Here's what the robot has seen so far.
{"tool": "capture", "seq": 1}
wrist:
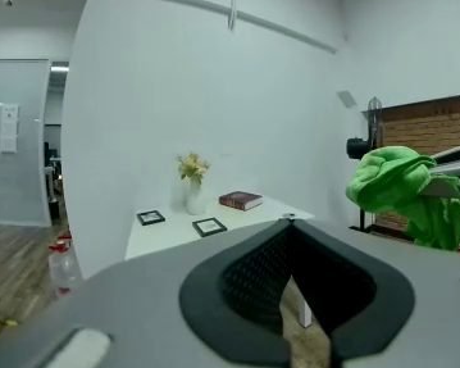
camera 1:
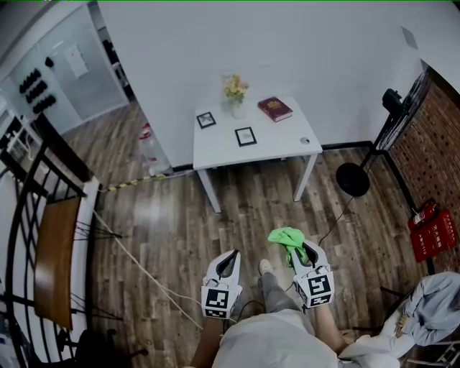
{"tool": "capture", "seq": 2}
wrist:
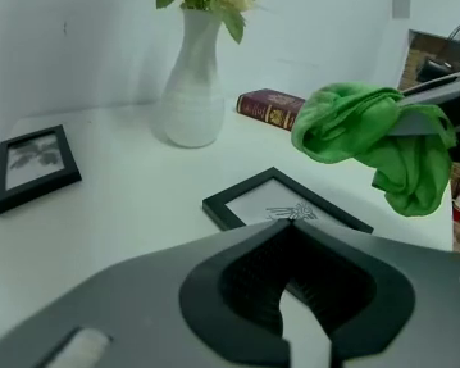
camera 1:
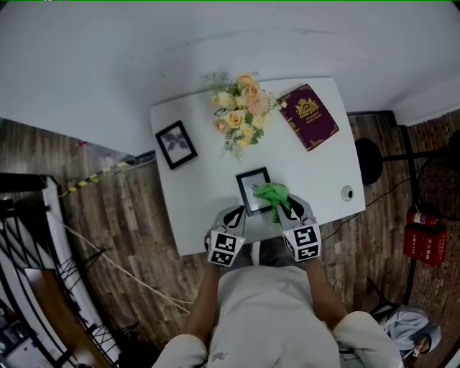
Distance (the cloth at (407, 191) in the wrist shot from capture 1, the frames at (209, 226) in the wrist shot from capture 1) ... 826 millimetres.
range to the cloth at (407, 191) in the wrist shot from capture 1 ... 140 millimetres.
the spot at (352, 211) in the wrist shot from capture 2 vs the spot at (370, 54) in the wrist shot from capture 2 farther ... The spot at (370, 54) in the wrist shot from capture 2.
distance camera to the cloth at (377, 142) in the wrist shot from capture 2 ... 123 millimetres.
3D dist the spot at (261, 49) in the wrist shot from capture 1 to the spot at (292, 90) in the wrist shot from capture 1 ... 433 millimetres.
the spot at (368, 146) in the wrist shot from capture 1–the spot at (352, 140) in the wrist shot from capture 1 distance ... 131 millimetres.
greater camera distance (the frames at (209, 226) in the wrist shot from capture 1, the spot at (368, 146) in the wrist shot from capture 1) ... The spot at (368, 146) in the wrist shot from capture 1.
